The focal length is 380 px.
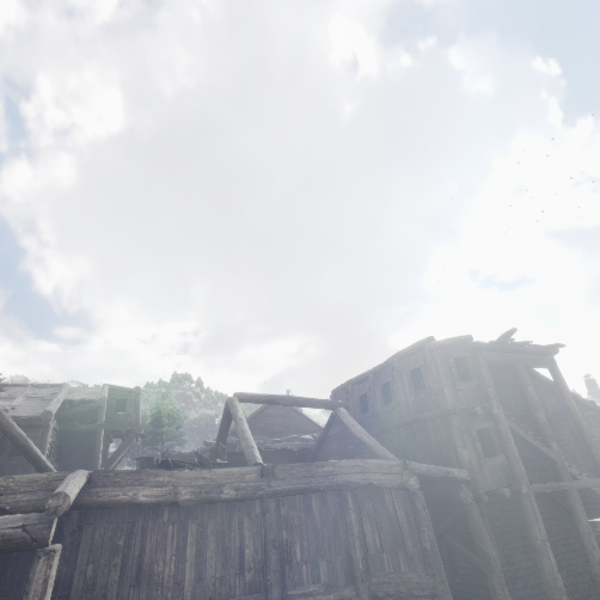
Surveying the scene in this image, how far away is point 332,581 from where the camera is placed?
10088 millimetres

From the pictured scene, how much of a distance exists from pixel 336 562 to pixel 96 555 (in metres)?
6.01

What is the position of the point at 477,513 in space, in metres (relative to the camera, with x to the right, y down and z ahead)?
(5.61, 6.85, 12.32)

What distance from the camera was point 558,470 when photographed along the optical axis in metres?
15.1

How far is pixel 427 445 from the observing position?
1530 cm

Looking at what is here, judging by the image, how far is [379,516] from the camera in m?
11.3

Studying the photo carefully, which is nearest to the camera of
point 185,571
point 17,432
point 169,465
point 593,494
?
point 185,571

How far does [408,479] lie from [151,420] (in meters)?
38.6

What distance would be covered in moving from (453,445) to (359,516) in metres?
5.07

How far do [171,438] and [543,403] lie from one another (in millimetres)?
37322

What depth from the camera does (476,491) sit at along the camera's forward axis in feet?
42.7

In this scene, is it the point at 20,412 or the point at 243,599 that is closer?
the point at 243,599

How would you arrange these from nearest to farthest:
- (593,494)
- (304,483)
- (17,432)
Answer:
1. (304,483)
2. (17,432)
3. (593,494)

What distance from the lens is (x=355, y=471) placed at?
11694 millimetres

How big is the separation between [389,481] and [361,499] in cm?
106

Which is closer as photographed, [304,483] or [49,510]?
[49,510]

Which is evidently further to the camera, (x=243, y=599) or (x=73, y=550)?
(x=243, y=599)

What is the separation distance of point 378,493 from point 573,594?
10.7 m

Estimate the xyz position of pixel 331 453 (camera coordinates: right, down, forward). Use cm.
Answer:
(137, 691, 1699)

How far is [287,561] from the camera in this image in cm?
989

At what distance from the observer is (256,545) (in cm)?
982

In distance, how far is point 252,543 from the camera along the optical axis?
32.2 feet

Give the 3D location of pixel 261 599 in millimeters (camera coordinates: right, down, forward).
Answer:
(-954, 7304, 9245)
